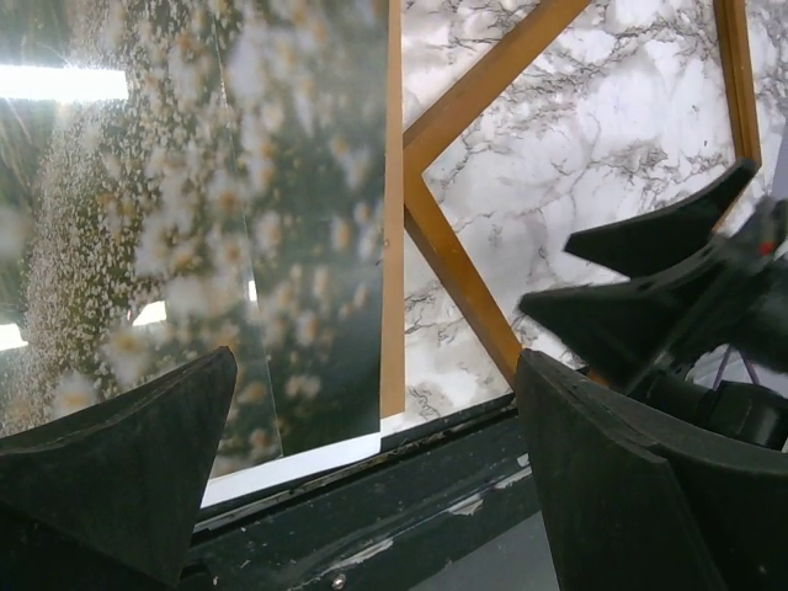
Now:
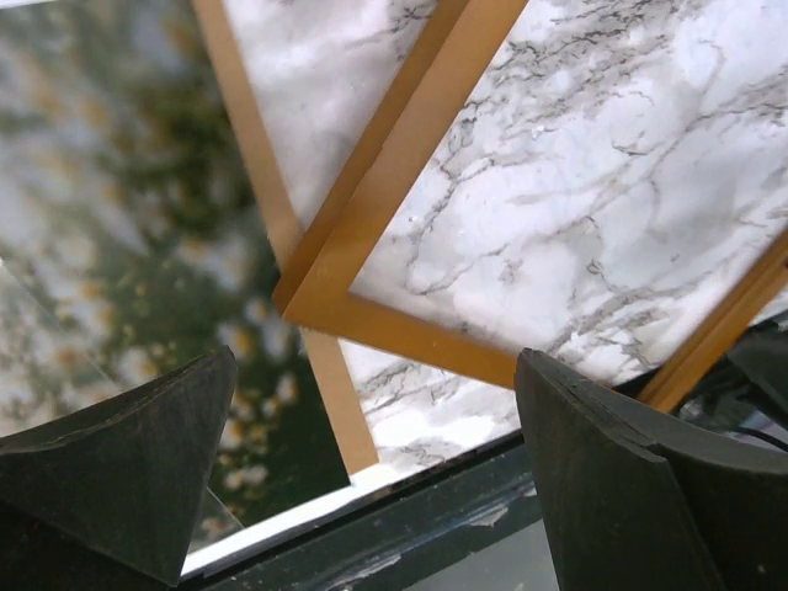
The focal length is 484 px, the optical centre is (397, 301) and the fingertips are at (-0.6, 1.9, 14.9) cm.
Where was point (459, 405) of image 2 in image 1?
[455, 354]
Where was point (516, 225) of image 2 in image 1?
[499, 199]
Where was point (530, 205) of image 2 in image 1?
[507, 186]
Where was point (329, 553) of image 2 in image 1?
[332, 519]
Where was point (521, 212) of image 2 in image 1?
[502, 189]
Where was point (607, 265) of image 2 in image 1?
[550, 253]
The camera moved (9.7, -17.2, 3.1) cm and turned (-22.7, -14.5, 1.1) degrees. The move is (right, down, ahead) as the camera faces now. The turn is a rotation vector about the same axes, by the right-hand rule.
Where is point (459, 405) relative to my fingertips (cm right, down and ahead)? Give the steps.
Match in image 1: (455, 354)
Lens distortion: small
With the camera's turn undone = (455, 354) rotated by (22.7, 14.5, -1.1) degrees = (592, 151)
Disparity in y = 151 - 405 = -254 px
Pixels from centre = 151 - 301 = -150 px
Depth = (focal length * move down - pixels from centre * move ahead) / disparity = (484 * (-17.2) - (-150) * 3.1) / (-254) = (-8324.8 - (-465)) / (-254) = -7859.8 / (-254) = 30.9 cm
Right of the camera = (x - centre x) * depth / focal length = (459 - 397) * 30.9 / 484 = 4.0 cm
Down from the camera = (y - centre y) * depth / focal length = (405 - 301) * 30.9 / 484 = 6.6 cm
Offset = (right, down, depth) - fingertips = (4.0, 6.6, 30.9) - (-0.6, 1.9, 14.9) = (4.6, 4.7, 16.0) cm
Between the fingers? no
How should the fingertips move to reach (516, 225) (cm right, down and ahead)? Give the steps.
Match in image 1: (499, 199)
Lens distortion: small
With the camera's turn undone = (499, 199) rotated by (22.7, 14.5, -1.1) degrees = (671, -64)
Disparity in y = -64 - 225 = -289 px
Pixels from centre = -64 - 301 = -365 px
Depth = (focal length * move down - pixels from centre * move ahead) / disparity = (484 * (-17.2) - (-365) * 3.1) / (-289) = (-8324.8 - (-1131.5)) / (-289) = -7193.3 / (-289) = 24.9 cm
Right of the camera = (x - centre x) * depth / focal length = (516 - 397) * 24.9 / 484 = 6.1 cm
Down from the camera = (y - centre y) * depth / focal length = (225 - 301) * 24.9 / 484 = -3.9 cm
Offset = (right, down, depth) - fingertips = (6.1, -3.9, 24.9) - (-0.6, 1.9, 14.9) = (6.7, -5.8, 10.0) cm
Between the fingers? no
